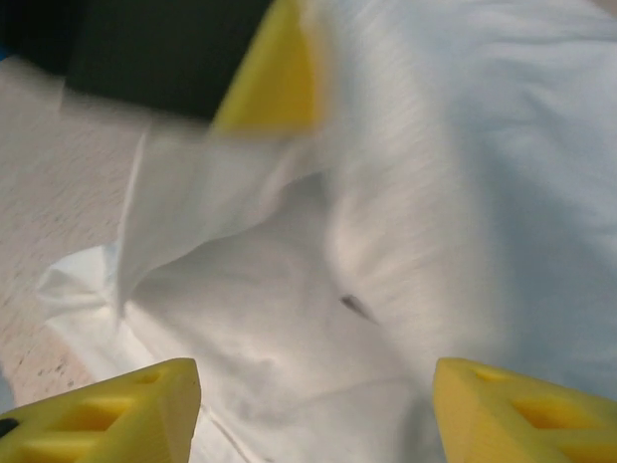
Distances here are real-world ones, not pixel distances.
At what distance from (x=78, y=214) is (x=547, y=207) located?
39.2 cm

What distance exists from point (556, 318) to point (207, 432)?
233 mm

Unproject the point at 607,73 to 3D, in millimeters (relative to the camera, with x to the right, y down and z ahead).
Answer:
(283, -150, 365)

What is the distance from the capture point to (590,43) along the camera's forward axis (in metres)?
0.390

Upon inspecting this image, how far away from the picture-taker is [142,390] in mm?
74

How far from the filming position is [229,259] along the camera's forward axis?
0.988 ft

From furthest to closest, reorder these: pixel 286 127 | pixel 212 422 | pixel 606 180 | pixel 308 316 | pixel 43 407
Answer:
pixel 606 180 > pixel 308 316 > pixel 212 422 > pixel 286 127 > pixel 43 407

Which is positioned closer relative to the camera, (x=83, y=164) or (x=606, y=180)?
(x=606, y=180)

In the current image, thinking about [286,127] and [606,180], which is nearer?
[286,127]

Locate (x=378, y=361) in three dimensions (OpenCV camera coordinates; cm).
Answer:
(4.5, 8.3, 24.6)

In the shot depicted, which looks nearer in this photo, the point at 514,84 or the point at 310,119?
the point at 310,119

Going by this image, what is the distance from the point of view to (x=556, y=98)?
355 mm

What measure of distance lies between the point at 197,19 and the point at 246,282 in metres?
0.228

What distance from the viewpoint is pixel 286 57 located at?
0.271ft

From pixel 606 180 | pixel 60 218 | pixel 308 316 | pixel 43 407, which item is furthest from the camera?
pixel 60 218

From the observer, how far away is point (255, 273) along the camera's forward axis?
0.292 m

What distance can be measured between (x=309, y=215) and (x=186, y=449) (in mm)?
239

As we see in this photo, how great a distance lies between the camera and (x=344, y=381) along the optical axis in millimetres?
242

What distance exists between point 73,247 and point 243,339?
17.7 centimetres

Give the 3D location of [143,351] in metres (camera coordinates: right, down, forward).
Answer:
(-0.114, 0.084, 0.269)

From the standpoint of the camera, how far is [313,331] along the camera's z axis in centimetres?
26.2

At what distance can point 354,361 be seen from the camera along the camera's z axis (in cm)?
24.8

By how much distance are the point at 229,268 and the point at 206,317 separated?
0.132 feet
